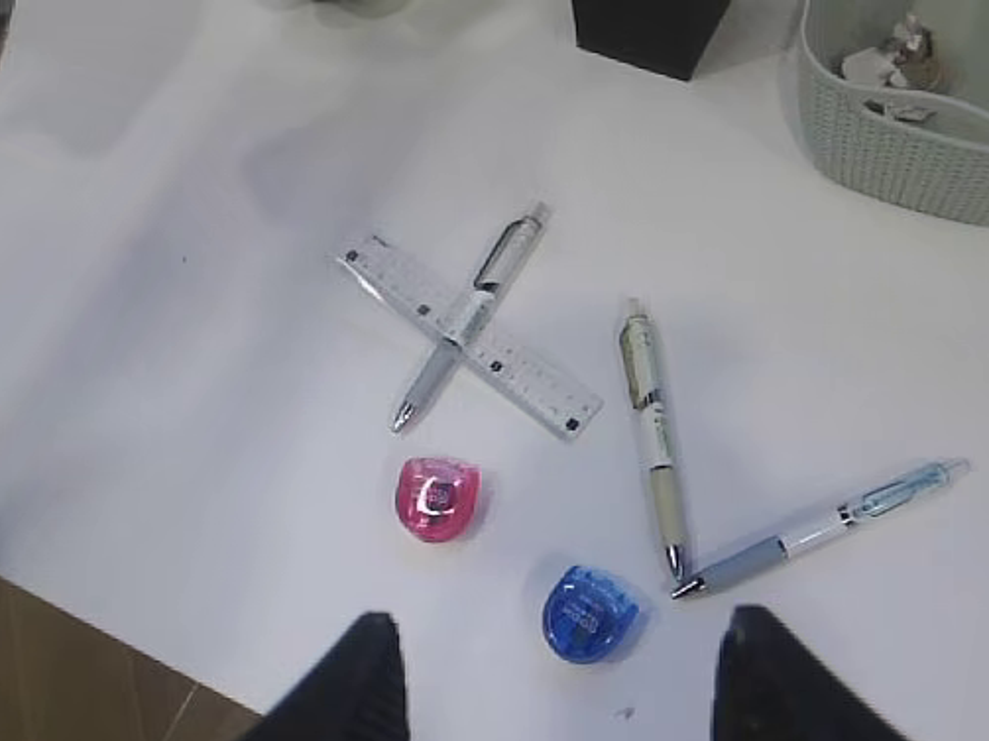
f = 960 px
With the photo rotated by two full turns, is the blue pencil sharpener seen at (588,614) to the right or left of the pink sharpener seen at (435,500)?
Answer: right
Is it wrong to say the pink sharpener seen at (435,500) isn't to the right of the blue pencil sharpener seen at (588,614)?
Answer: no
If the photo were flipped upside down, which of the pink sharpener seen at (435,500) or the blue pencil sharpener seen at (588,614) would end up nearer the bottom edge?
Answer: the pink sharpener
